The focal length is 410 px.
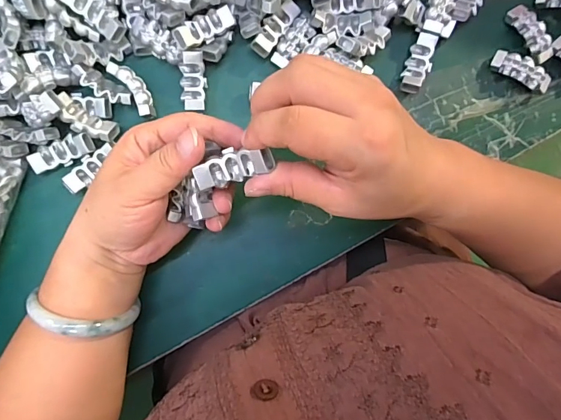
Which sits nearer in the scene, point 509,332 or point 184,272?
point 509,332

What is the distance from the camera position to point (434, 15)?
309mm

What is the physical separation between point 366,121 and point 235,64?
17.2 centimetres

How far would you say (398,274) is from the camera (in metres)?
0.26

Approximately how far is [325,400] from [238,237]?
147 millimetres

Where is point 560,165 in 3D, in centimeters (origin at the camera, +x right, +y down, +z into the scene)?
(75.8, -12.0, 110.2)

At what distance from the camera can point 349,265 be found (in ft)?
1.07

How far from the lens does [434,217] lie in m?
0.24

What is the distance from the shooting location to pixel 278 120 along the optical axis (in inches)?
7.61

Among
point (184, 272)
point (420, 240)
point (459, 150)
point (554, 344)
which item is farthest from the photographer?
point (420, 240)

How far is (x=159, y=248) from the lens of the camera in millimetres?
269

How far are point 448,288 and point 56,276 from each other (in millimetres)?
235

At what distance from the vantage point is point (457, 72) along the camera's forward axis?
1.084 ft

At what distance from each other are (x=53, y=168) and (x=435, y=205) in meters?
0.27

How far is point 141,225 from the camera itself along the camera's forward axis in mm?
235

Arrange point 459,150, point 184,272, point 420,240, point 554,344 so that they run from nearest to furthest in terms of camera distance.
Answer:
point 554,344, point 459,150, point 184,272, point 420,240

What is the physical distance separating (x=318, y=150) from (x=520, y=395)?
13.6 centimetres

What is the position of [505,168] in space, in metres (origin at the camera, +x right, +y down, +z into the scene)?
(0.142, -0.026, 0.257)

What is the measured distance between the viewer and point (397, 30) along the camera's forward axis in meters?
0.33

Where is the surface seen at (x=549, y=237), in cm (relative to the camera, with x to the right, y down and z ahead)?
(17.3, 1.8, 26.1)

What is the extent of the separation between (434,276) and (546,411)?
0.302 ft

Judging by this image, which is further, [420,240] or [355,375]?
[420,240]

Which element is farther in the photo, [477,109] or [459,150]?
[477,109]
